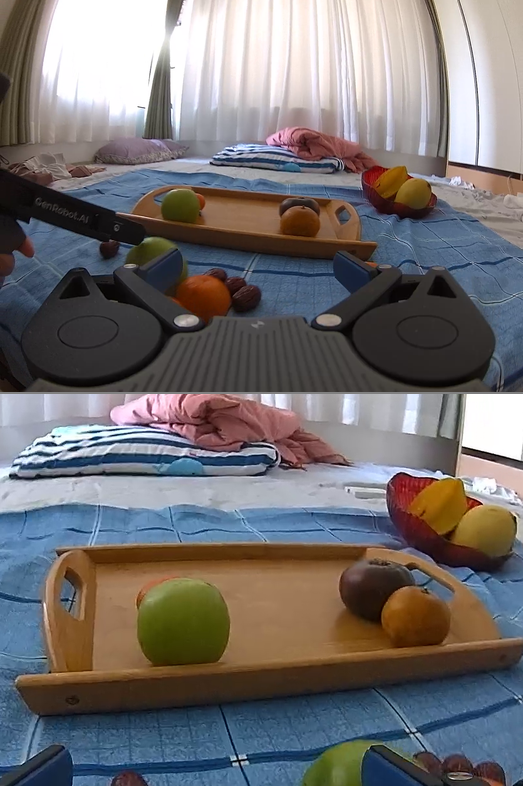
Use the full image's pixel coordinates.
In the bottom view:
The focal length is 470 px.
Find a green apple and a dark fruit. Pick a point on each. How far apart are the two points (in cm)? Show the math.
Green apple: pixel (181, 620), depth ≈ 27.5 cm
Dark fruit: pixel (373, 590), depth ≈ 36.4 cm
Gap in the image plane ≈ 14.8 cm
Depth gap = 36.4 - 27.5 = 8.9 cm
Total distance = √(gap in the image plane² + depth gap²) = √(14.8² + 8.9²) = 17.3 cm
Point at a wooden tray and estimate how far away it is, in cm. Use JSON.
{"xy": [254, 688], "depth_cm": 27.9}
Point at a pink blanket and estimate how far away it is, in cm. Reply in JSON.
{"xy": [210, 416], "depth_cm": 112.4}
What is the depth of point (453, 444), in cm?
172.4
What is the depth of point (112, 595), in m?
0.400
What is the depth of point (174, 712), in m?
0.270
